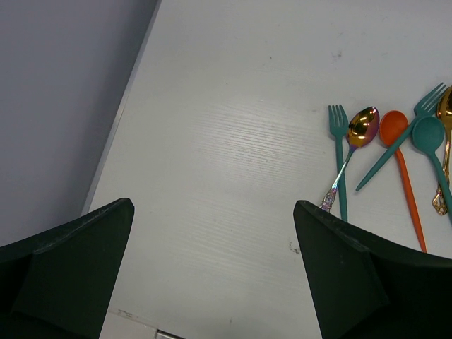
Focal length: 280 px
<question>If you stood in front of the camera facing into its lens, which hand would be on the side of the teal spoon at (429, 132): right or left?</question>
<answer>Left</answer>
<question>As a diptych made by cutting this image in two, which panel omits the teal fork at (426, 107), left or right?</question>
<answer>Left</answer>
<question>Which sideways direction, right or left, would bring the gripper nearer to the orange spoon at (394, 123) as the camera sees it?</question>
<answer>Right</answer>
